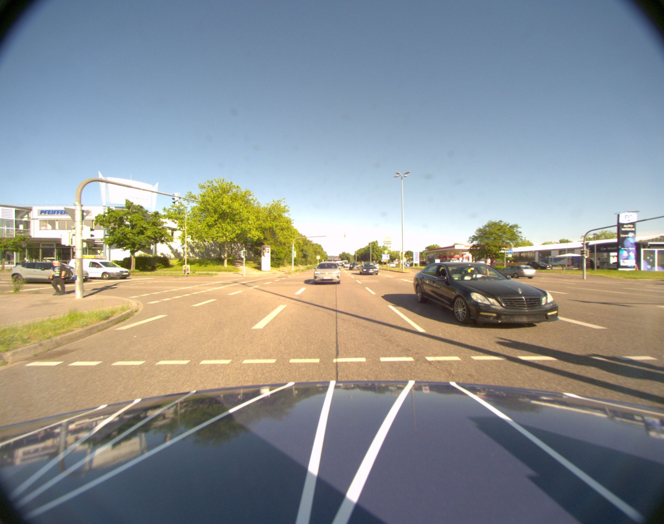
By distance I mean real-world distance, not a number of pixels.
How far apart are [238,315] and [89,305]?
6.97 m

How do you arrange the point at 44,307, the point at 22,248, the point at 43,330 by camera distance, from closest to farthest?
the point at 43,330 → the point at 44,307 → the point at 22,248

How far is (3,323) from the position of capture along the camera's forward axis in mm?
6510

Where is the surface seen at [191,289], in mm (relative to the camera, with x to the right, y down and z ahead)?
(-9013, 1602, 14856)

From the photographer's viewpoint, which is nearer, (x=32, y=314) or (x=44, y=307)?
(x=32, y=314)

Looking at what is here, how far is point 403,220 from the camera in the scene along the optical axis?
3380 centimetres

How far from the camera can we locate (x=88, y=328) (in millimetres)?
5583

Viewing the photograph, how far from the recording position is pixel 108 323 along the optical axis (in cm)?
623

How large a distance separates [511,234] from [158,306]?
46.3m

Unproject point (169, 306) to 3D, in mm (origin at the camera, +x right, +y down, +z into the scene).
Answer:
(-6553, 1691, 9341)

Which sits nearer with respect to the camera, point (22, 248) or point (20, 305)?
point (20, 305)

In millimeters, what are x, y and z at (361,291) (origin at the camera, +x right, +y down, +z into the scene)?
(1560, 1497, 12959)

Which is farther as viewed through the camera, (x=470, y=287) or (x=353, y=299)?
(x=353, y=299)

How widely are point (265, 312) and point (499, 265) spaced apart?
144ft

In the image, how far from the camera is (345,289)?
14.2 meters

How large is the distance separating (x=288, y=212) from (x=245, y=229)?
1476 centimetres

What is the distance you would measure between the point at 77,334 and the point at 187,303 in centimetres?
480

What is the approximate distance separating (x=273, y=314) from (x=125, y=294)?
10.7 m

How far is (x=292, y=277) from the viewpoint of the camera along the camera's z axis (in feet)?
86.1

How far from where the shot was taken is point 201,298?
37.0 feet

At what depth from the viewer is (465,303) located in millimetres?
5938

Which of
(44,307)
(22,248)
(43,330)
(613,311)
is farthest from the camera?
(22,248)

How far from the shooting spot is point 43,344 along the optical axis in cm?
464
